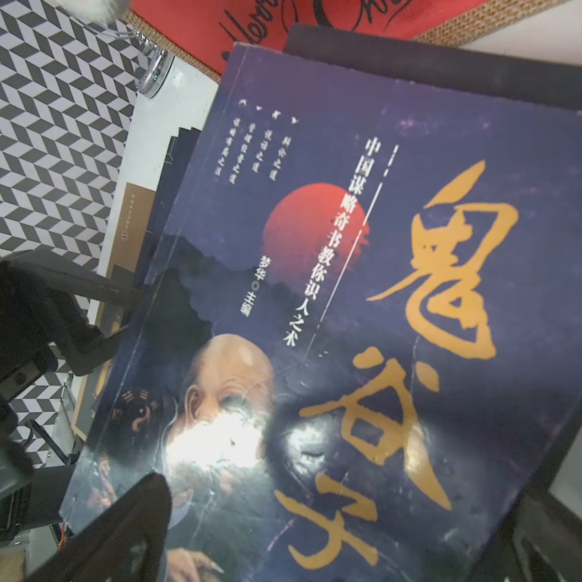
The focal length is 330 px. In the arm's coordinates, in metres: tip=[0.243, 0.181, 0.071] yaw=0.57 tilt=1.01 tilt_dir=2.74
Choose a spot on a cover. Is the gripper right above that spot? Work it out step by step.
Cover: pixel (398, 302)
Spot straight below the gripper: (301, 484)
Gap right in the picture ≈ 0.032 m
Gap up in the picture ≈ 0.047 m
Picture right, in the arm's axes = (cos(yaw), sin(yaw)) = (cos(0.57), sin(0.57)) = (0.842, 0.540)
Picture up, in the arm's axes = (-sin(yaw), cos(yaw)) = (-0.540, 0.842)
Move = gap right × picture right + gap up × picture up = 0.032 × (0.842, 0.540) + 0.047 × (-0.540, 0.842) = (0.002, 0.057) m
New position = tip + move = (0.243, 0.181) + (0.002, 0.057) = (0.245, 0.238) m
Distance to move = √(0.002² + 0.057²) = 0.057 m
Lined up (within 0.02 m)? 0.057 ≥ 0.02, so no
